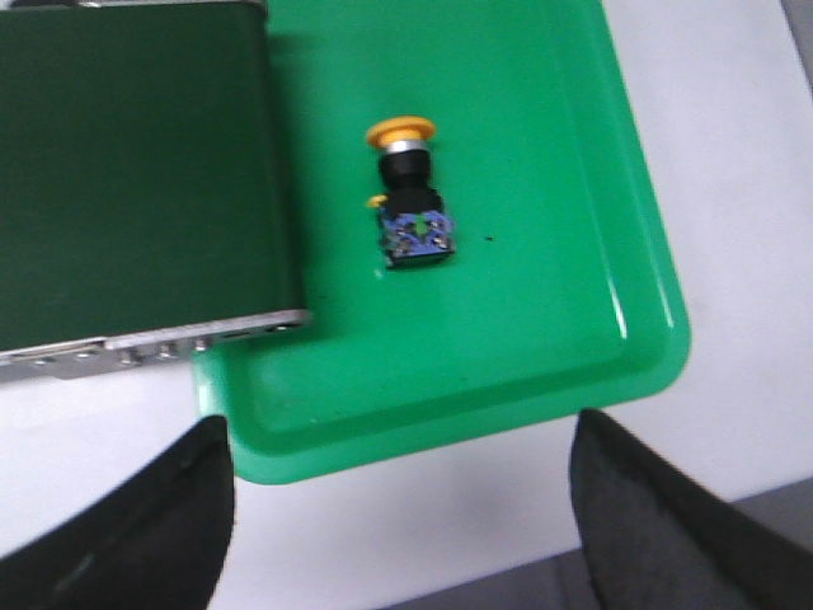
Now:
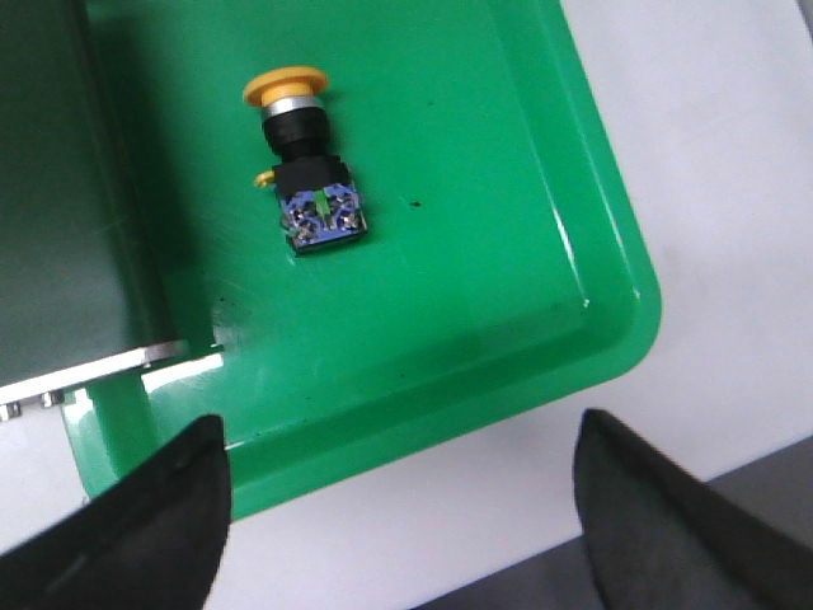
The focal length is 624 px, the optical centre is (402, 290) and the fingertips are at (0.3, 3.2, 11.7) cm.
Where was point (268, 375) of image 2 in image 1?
[352, 363]
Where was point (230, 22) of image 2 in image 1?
[359, 82]
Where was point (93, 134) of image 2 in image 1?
[268, 145]
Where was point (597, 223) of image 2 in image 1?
[641, 269]
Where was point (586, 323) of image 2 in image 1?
[623, 352]
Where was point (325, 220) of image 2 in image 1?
[421, 239]
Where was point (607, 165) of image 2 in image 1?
[654, 220]
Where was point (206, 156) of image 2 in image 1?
[327, 182]
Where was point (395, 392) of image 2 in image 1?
[455, 391]
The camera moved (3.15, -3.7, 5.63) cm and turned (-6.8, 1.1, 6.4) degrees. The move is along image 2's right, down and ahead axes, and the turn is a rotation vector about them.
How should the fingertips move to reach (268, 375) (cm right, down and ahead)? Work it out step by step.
In image 1: (352, 363)
Lens distortion: small
Without the rotation = (352, 363) rotated by (6.8, -1.1, -6.4) degrees = (345, 295)
Disparity in y = 295 - 375 = -80 px
Pixels from centre = 295 - 290 = 5 px
Depth = (focal length * move down - pixels from centre * move ahead) / disparity = (624 * (-3.7) - 5 * 5.63) / (-80) = (-2308.8 - 28.15) / (-80) = -2336.95 / (-80) = 29.2 cm
Right of the camera = (x - centre x) * depth / focal length = (268 - 402) * 29.2 / 624 = -6.3 cm
Down from the camera = (y - centre y) * depth / focal length = (375 - 290) * 29.2 / 624 = 4.0 cm
From the fingertips = (right, down, depth) - fingertips = (-6.3, 4.0, 29.2) - (0.3, 3.2, 11.7) = (-6.6, 0.8, 17.5) cm
Would the fingertips close on that exact spot? no
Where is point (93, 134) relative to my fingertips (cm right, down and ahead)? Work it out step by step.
In image 1: (268, 145)
Lens distortion: small
Without the rotation = (268, 145) rotated by (6.8, -1.1, -6.4) degrees = (230, 81)
Disparity in x = 230 - 93 = 137 px
Pixels from centre = 230 - 402 = -172 px
Depth = (focal length * move right - pixels from centre * move ahead) / disparity = (624 * 3.15 - (-172) * 5.63) / 137 = (1965.6 - (-968.36)) / 137 = 2933.96 / 137 = 21.4 cm
Right of the camera: about -10.5 cm
Down from the camera: about -5.3 cm
From the fingertips = (right, down, depth) - fingertips = (-10.5, -5.3, 21.4) - (0.3, 3.2, 11.7) = (-10.8, -8.5, 9.7) cm
Would the fingertips close on that exact spot? no
